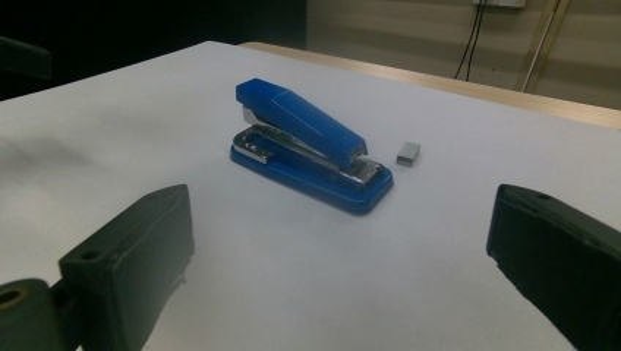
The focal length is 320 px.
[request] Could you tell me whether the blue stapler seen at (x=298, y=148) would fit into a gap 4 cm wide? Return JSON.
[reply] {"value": false}
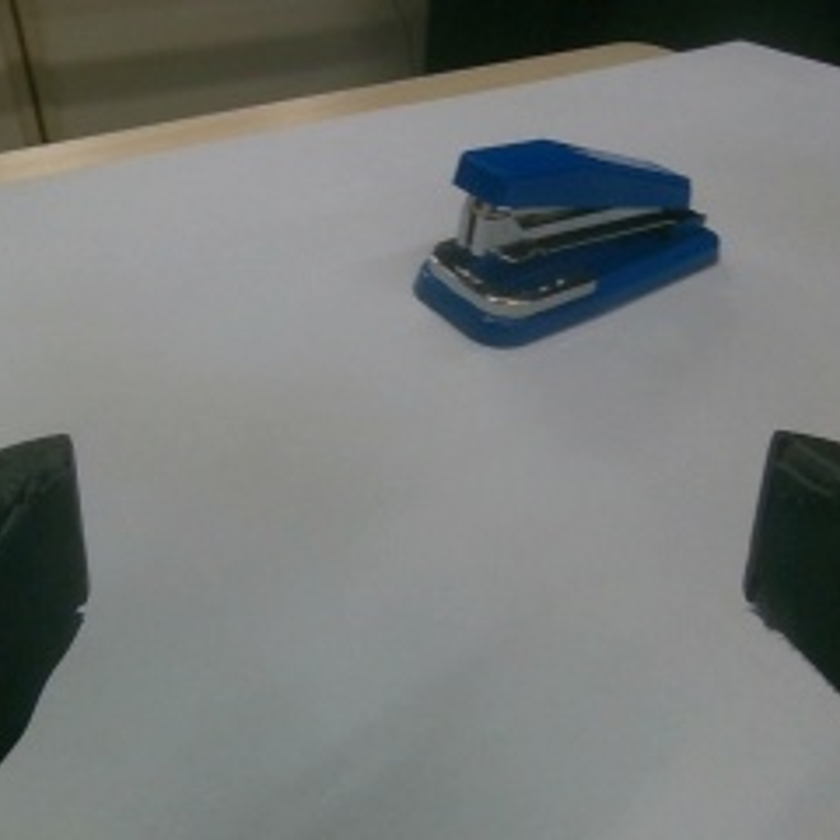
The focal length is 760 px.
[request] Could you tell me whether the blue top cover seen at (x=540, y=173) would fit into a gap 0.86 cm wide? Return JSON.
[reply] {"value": false}
